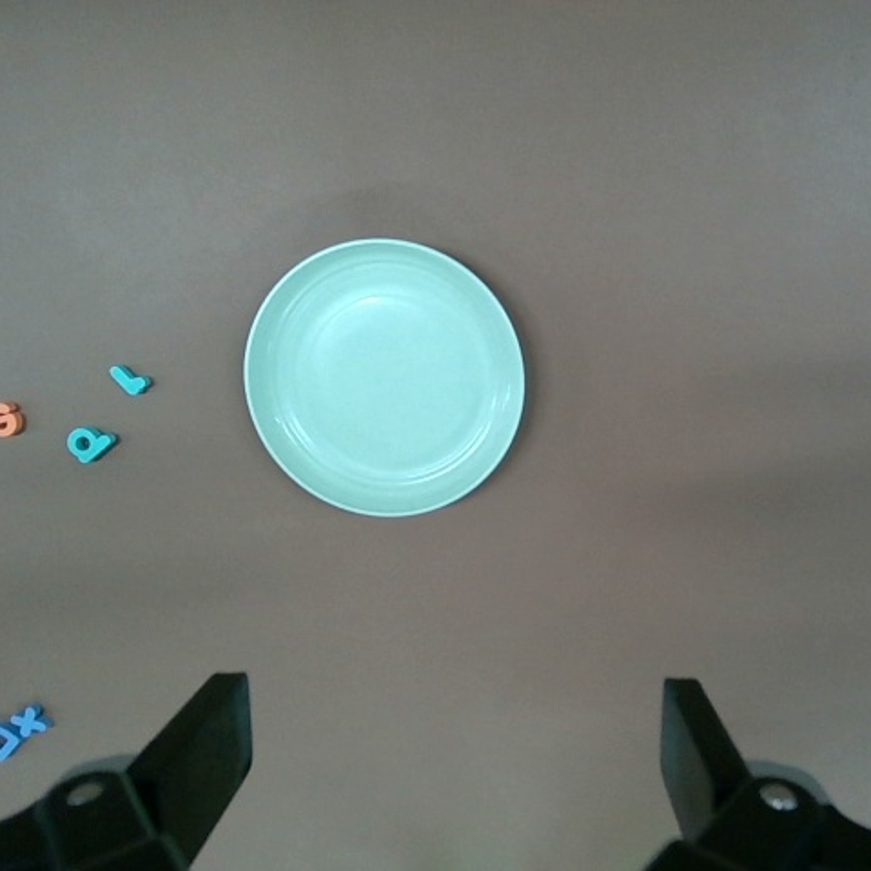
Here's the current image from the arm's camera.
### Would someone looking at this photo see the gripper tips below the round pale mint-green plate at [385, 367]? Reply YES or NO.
YES

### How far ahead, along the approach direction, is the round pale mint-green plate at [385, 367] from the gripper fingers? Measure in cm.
36.4cm

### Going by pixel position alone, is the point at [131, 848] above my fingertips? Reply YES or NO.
NO

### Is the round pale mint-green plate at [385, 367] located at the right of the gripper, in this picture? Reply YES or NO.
NO

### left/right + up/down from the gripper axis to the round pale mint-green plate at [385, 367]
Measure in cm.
left 7.6cm and up 7.0cm

